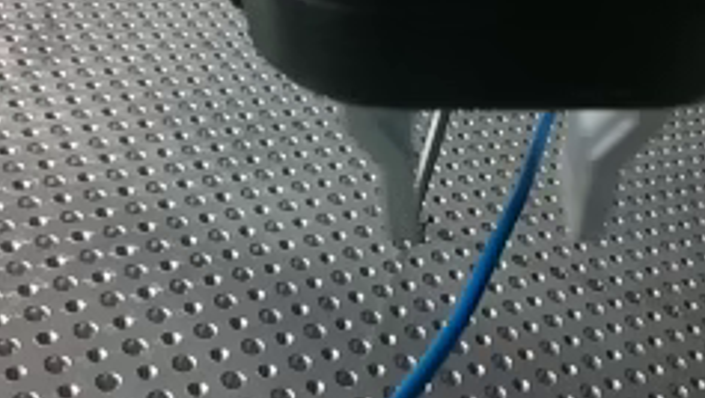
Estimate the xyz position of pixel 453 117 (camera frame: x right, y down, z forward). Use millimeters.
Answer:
(64, -52, 570)

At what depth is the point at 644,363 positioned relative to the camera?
407 millimetres

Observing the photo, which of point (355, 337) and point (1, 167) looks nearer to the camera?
point (355, 337)

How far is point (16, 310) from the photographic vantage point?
14.13 inches

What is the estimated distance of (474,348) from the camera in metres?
0.391

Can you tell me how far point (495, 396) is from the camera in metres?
0.377

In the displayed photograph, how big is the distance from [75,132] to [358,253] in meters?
0.157

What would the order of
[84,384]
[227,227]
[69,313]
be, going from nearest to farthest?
[84,384]
[69,313]
[227,227]

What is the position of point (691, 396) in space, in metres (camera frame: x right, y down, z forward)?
(0.151, 0.088, 0.394)

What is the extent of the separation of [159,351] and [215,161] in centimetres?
13.9

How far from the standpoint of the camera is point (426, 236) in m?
0.456

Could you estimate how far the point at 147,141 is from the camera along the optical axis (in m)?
0.473

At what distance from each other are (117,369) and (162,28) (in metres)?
0.299

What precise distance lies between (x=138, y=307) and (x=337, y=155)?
0.166 meters

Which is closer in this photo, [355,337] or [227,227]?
[355,337]

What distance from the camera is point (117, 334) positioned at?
1.178ft

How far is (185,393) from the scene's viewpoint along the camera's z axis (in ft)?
1.118

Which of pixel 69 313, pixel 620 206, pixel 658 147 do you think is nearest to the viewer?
pixel 69 313

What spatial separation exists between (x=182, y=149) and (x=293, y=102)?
8.8 cm

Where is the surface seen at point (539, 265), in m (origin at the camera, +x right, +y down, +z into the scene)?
(0.095, 0.034, 0.454)

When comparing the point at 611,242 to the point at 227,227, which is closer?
the point at 227,227

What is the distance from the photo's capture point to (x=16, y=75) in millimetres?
501

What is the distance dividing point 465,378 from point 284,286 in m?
0.090
